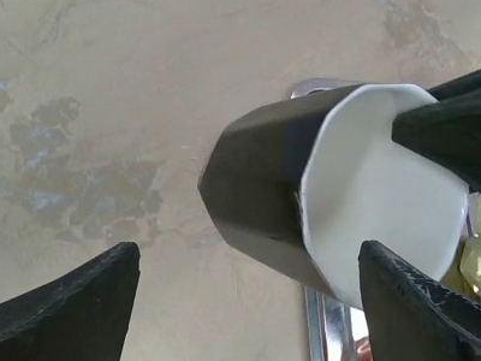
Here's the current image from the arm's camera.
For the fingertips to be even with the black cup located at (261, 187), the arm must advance 1 inch.
